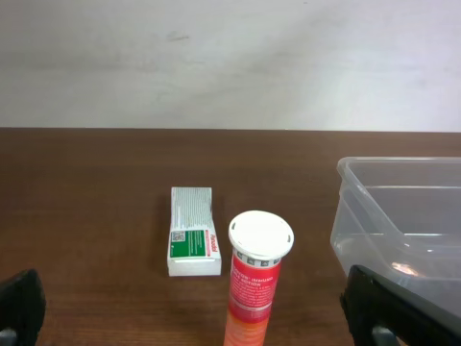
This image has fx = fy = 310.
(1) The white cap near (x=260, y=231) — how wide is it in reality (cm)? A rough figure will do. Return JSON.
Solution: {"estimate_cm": 3}
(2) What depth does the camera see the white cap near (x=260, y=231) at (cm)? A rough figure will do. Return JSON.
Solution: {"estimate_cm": 16}
